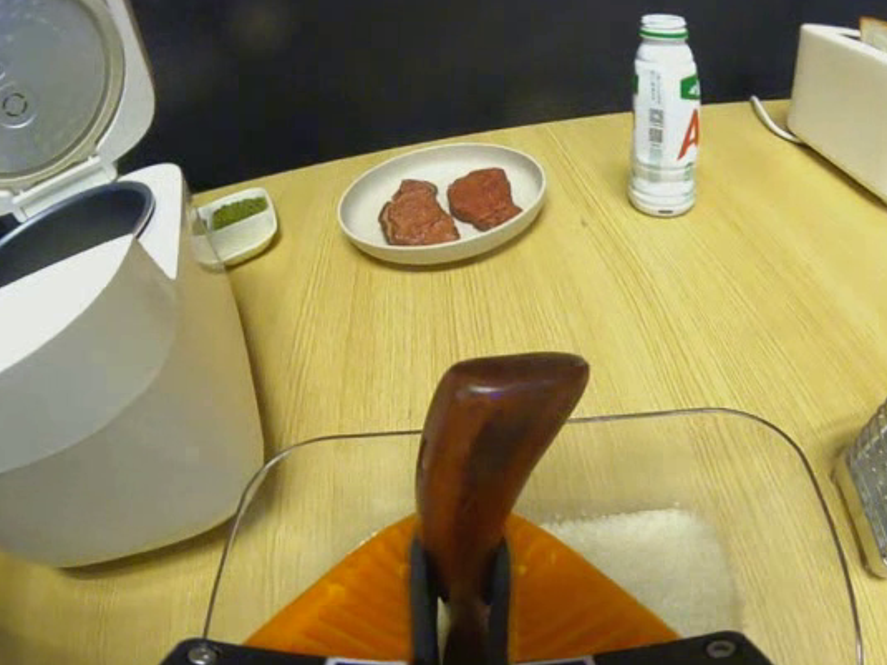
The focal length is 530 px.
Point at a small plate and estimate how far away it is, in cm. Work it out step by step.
Location: (440, 163)
Edges: (340, 225), (546, 183)
Size in the image = √((546 - 340)² + (225 - 183)²) = 210 px
Actual size ≈ 20.8 cm
Distance = focal length · actual size / size in the image = 530 · 20.8 / 210 = 52.5 cm
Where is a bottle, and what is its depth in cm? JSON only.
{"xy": [668, 85], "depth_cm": 36.9}
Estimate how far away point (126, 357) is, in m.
0.178
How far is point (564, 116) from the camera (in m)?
0.719
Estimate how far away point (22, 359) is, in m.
0.140
